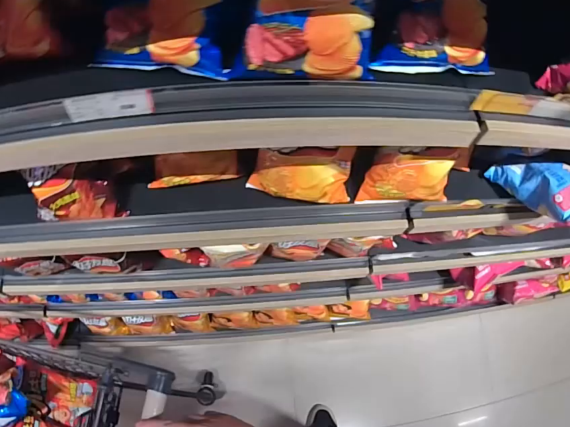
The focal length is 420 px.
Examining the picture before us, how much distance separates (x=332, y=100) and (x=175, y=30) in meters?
0.188

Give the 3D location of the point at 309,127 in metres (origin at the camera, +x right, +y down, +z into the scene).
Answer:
(0.026, -0.093, 0.442)

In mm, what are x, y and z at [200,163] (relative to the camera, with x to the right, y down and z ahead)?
(-133, -80, 647)

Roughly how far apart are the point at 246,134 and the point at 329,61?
0.116m

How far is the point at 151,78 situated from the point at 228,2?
0.121 meters

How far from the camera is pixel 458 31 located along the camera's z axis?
1.431 feet

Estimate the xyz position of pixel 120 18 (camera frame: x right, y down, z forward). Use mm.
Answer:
(-179, -214, 392)

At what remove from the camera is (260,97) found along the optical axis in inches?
17.32

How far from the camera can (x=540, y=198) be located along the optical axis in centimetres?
64.8

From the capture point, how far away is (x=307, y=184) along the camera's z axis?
0.638m

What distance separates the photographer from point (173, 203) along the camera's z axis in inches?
26.44

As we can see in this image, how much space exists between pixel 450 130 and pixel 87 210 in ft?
1.734

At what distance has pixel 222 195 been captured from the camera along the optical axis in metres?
0.685

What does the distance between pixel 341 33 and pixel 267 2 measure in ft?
0.253

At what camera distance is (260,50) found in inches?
15.51

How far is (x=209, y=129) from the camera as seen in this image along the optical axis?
1.407ft

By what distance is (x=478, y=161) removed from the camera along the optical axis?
0.759 m
